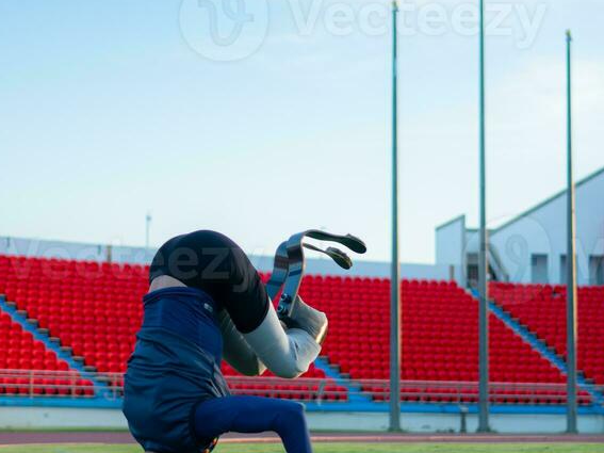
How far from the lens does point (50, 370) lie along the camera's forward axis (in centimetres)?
2450

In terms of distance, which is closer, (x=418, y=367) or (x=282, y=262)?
(x=282, y=262)

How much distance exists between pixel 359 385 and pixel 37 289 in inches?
338

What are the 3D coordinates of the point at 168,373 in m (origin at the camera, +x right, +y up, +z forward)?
(-0.58, -0.64, 4.95)

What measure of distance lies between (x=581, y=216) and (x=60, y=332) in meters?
19.8

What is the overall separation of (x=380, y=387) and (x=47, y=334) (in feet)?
25.8

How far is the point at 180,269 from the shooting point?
203 inches

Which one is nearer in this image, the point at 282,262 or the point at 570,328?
the point at 282,262

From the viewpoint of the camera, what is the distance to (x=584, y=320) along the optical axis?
32.9 meters

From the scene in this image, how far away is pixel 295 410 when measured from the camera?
15.7 feet

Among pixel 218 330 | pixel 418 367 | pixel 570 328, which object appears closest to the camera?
pixel 218 330

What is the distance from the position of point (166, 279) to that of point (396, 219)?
19.0 metres

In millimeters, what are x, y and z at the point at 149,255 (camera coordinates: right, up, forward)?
(-4385, -843, 33020)

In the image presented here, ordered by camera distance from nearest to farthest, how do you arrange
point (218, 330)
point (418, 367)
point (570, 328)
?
point (218, 330) < point (570, 328) < point (418, 367)

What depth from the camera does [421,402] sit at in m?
26.2

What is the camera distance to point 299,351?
5.64 meters

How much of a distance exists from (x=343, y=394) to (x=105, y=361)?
5.44 m

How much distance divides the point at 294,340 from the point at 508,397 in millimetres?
22003

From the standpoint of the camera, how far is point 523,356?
3002 cm

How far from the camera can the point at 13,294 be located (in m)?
28.1

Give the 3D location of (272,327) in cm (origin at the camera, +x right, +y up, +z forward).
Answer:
(-14, -48, 541)

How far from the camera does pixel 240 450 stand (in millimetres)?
12587

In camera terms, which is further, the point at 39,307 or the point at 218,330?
the point at 39,307
